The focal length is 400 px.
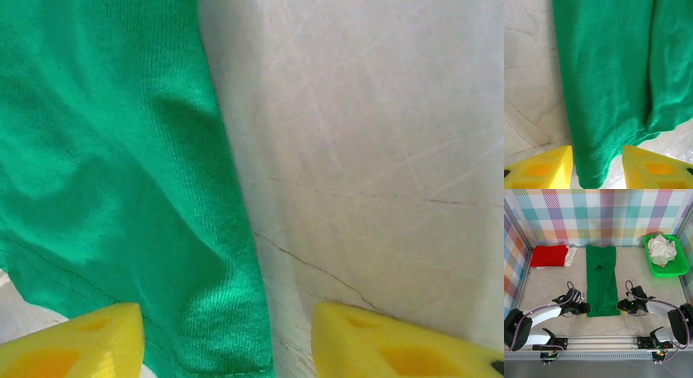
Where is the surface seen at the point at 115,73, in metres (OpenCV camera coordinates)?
(-0.034, -0.029, 0.096)

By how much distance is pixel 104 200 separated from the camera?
131 mm

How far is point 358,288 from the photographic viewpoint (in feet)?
0.301

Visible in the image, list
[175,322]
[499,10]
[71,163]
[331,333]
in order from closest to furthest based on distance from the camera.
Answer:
[499,10] → [331,333] → [175,322] → [71,163]

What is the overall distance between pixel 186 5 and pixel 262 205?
50mm

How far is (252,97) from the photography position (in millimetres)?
91

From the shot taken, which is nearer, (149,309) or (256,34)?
(256,34)

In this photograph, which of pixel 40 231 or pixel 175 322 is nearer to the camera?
pixel 175 322

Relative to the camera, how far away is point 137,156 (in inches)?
4.30

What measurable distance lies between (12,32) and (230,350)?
129 mm

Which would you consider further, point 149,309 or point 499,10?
point 149,309

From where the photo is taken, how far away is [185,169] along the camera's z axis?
0.316 ft

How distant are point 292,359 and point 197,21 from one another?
0.093 m

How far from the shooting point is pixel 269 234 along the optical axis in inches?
4.02

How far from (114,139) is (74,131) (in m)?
0.022

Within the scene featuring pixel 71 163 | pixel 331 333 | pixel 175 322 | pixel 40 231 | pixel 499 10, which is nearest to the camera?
pixel 499 10

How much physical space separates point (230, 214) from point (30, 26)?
0.094 m

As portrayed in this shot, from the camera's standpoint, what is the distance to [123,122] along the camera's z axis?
104mm

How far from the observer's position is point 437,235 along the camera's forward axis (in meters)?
0.077

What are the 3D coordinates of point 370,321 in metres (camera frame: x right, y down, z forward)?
(0.023, 0.026, 0.081)

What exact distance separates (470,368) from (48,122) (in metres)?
0.137

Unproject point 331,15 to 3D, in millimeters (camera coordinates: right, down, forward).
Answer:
(15, -32, 74)

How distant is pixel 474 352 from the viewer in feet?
0.230
